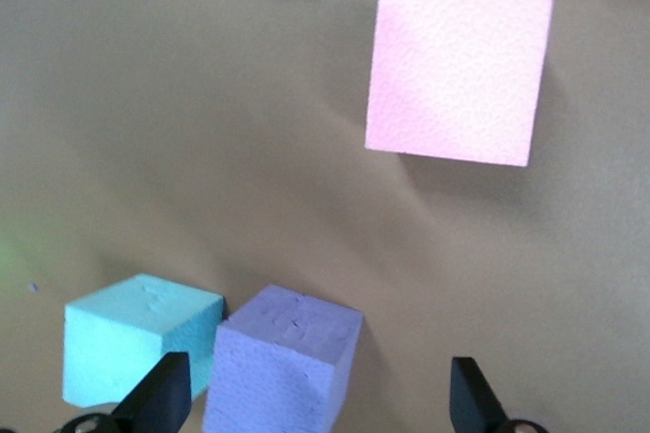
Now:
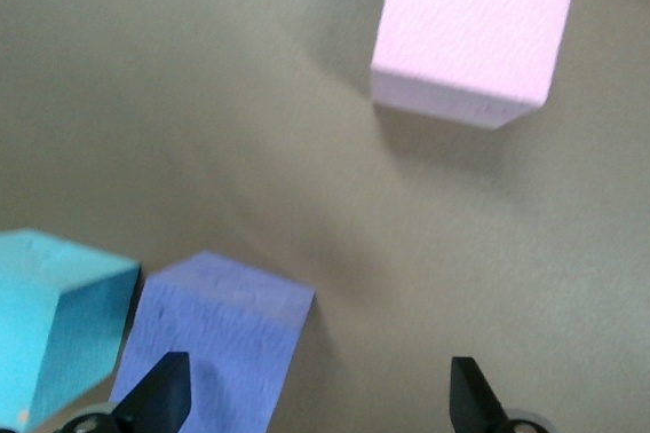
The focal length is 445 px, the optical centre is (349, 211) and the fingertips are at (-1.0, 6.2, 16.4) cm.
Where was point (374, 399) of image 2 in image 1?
[424, 402]
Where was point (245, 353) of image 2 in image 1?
[296, 382]
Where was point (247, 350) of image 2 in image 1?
[297, 379]
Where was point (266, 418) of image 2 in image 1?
[317, 431]
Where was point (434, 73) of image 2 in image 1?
[420, 147]
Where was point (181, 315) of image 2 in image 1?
[245, 352]
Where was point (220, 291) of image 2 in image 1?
[275, 330]
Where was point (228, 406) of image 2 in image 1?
[288, 420]
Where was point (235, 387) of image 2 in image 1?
[292, 407]
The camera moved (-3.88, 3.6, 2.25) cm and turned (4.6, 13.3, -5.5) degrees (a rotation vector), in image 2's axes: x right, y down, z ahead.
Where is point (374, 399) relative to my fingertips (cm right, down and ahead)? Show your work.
Same point in image 1: (424, 402)
Lens distortion: small
With the camera's turn undone = (424, 402) rotated by (-4.6, -13.3, 5.5) degrees = (300, 446)
Parallax in x = 300 − 374 = -74 px
Pixels from centre = 300 − 349 = -49 px
Depth = (focal length × move right − pixels from centre × move ahead) ÷ parallax = (445 × (-3.88) − (-49) × 2.25) ÷ (-74) = (-1726.6 − (-110.25)) ÷ (-74) = -1616.35 ÷ (-74) = 21.8 cm
Right of the camera = (x − centre x) × depth ÷ focal length = (374 − 349) × 21.8 ÷ 445 = 1.2 cm
Down from the camera = (y − centre y) × depth ÷ focal length = (399 − 211) × 21.8 ÷ 445 = 9.2 cm
From the fingertips = (right, down, depth) − fingertips = (1.2, 9.2, 21.8) − (-1.0, 6.2, 16.4) = (2.2, 3.0, 5.4) cm
Between the fingers? no
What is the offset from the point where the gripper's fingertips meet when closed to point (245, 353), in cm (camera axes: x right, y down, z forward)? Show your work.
Same point in image 1: (296, 382)
Lens distortion: small
With the camera's turn undone = (296, 382) rotated by (-4.6, -13.3, 5.5) degrees = (162, 425)
Parallax in x = 162 − 245 = -83 px
Pixels from centre = 162 − 349 = -187 px
Depth = (focal length × move right − pixels from centre × move ahead) ÷ parallax = (445 × (-3.88) − (-187) × 2.25) ÷ (-83) = (-1726.6 − (-420.75)) ÷ (-83) = -1305.85 ÷ (-83) = 15.7 cm
Right of the camera = (x − centre x) × depth ÷ focal length = (245 − 349) × 15.7 ÷ 445 = -3.7 cm
Down from the camera = (y − centre y) × depth ÷ focal length = (353 − 211) × 15.7 ÷ 445 = 5.0 cm
From the fingertips = (right, down, depth) − fingertips = (-3.7, 5.0, 15.7) − (-1.0, 6.2, 16.4) = (-2.7, -1.2, -0.7) cm
Between the fingers? maybe
